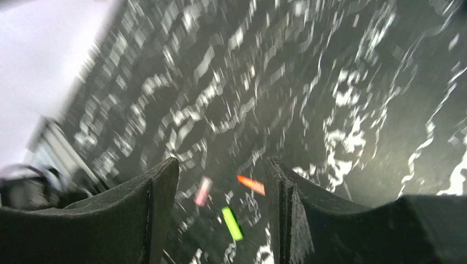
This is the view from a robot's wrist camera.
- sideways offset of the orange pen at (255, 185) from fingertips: right 3.6 cm
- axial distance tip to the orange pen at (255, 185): 6.0 cm
